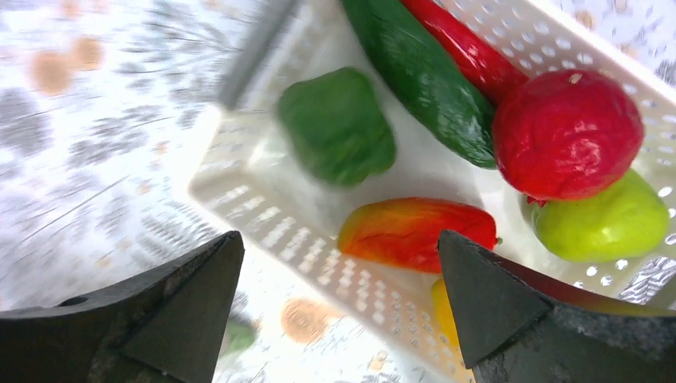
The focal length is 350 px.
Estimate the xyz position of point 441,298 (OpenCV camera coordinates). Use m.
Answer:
(0.074, 0.076, 0.253)

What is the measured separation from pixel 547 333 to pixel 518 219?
228mm

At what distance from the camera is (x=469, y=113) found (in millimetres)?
229

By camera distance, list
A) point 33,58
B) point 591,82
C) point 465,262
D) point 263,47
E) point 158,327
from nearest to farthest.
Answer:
1. point 158,327
2. point 465,262
3. point 591,82
4. point 263,47
5. point 33,58

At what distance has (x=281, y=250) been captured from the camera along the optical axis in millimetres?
230

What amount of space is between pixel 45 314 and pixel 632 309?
106mm

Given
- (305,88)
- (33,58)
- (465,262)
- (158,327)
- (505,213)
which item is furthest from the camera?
(33,58)

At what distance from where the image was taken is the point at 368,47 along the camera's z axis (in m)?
0.227

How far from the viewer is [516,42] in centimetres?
22.1

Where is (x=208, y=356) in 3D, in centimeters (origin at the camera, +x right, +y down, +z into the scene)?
(-4.4, 5.3, 11.3)

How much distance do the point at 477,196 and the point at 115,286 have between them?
0.252 m

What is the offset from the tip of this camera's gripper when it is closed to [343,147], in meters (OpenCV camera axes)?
(0.002, -0.048, 0.066)

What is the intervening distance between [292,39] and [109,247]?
0.863ft

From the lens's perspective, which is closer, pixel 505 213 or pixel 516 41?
pixel 516 41

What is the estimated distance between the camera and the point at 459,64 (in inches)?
9.56

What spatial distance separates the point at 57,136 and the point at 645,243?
463mm

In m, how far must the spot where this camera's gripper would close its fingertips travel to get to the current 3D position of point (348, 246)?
0.107

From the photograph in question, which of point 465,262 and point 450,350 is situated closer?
point 465,262

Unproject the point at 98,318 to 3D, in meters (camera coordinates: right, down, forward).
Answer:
(-0.045, 0.023, 0.063)

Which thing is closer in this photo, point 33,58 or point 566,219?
point 566,219

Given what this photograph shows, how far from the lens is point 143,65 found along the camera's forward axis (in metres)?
0.292

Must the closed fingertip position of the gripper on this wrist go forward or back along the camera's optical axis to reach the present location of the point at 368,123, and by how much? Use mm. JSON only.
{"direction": "forward", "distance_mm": 68}

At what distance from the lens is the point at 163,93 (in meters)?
0.294

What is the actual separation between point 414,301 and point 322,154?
15.1 centimetres

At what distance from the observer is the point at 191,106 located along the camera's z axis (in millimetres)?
293

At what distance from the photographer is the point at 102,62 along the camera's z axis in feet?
0.968

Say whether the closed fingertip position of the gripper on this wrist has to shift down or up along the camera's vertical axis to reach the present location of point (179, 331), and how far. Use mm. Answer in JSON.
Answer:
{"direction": "down", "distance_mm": 19}
